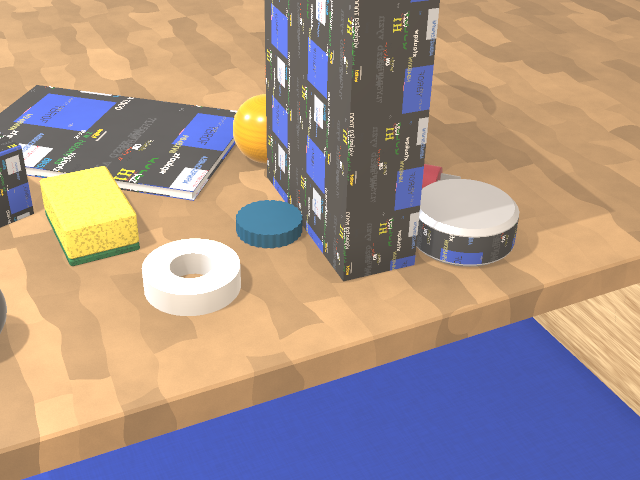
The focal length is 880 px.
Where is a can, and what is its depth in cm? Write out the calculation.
Location: (466, 222)
Edge pixels: (419, 218), (516, 227)
Apparent size = √((516 − 419)² + (227 − 218)²) = 97 px
True size ≈ 7.5 cm
Depth = focal length × true size / apparent size = 880 × 7.5 / 97 = 68.0 cm
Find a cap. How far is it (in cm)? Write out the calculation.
Location: (269, 224)
Edge pixels: (236, 224), (301, 224)
Apparent size = 301 − 236 = 65 px
True size ≈ 5.2 cm
Depth = focal length × true size / apparent size = 880 × 5.2 / 65 = 70.4 cm
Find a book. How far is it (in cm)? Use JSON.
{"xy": [120, 138], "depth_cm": 83.6}
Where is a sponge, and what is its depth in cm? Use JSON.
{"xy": [89, 215], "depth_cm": 67.4}
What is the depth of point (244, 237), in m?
0.71
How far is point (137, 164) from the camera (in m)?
0.79
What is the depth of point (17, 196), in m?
0.72
